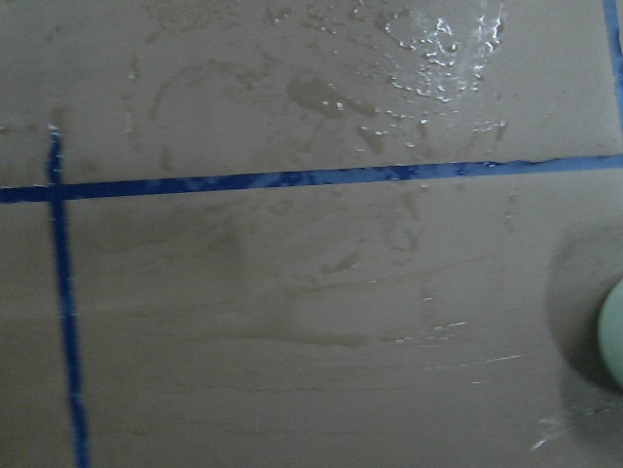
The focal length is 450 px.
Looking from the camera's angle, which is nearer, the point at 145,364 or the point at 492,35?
the point at 145,364

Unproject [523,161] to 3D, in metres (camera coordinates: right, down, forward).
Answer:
(0.148, -0.053, 0.316)

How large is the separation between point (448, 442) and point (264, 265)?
17.2cm

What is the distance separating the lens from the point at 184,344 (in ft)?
0.982

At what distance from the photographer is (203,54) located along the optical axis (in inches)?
12.15

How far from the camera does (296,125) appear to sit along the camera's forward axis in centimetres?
31.0

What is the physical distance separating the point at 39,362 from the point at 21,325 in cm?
2.7

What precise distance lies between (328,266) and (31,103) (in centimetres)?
22.6

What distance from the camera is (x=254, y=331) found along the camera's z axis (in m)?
0.302

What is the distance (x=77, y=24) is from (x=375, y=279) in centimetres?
26.5

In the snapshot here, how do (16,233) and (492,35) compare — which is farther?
(492,35)

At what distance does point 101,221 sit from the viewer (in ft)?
0.985

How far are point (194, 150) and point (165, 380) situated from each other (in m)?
0.154

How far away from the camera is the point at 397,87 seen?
12.37 inches

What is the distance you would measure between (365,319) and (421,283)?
0.046 metres

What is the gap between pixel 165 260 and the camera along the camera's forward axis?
0.301 meters

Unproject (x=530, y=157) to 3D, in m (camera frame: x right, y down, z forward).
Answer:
(0.152, -0.055, 0.316)

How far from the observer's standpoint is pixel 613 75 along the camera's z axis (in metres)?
0.322

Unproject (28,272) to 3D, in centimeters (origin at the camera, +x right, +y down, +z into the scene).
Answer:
(-18.6, 2.3, 29.6)

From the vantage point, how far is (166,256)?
0.989 ft
